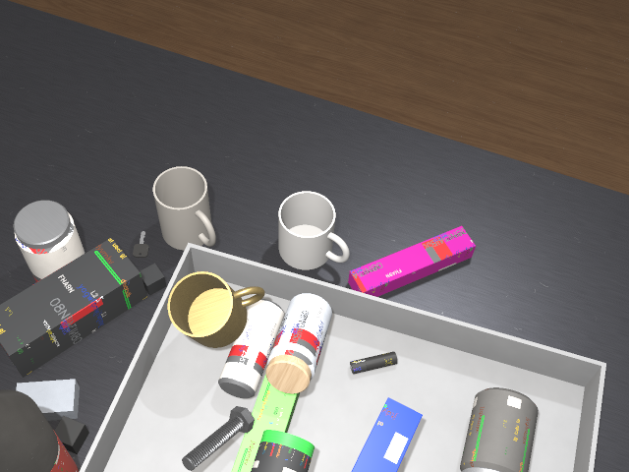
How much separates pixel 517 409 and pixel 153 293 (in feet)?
1.779

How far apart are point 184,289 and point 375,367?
28.8 cm

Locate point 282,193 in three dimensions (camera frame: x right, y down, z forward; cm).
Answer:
(-5.2, -6.9, 132.3)

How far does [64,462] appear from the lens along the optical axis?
949 millimetres

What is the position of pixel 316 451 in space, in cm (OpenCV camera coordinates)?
(0.3, 28.7, 108.9)

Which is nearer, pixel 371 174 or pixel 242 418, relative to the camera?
pixel 242 418

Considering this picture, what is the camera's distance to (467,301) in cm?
122.6

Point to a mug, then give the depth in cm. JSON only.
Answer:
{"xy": [209, 309], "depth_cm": 113.9}

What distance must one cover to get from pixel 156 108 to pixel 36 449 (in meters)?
0.712

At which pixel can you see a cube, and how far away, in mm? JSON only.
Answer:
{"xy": [152, 279], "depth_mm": 1194}

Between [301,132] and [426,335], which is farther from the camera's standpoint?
[301,132]

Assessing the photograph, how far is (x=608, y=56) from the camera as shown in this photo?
94.35 inches

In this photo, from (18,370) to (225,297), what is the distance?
296mm

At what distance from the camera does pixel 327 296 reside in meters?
1.167

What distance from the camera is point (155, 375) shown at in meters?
1.140

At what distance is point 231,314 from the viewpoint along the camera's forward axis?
1048 millimetres

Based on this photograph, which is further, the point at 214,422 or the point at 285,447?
the point at 214,422

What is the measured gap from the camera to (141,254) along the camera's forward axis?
1.250 meters

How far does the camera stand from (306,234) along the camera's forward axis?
1.276 meters
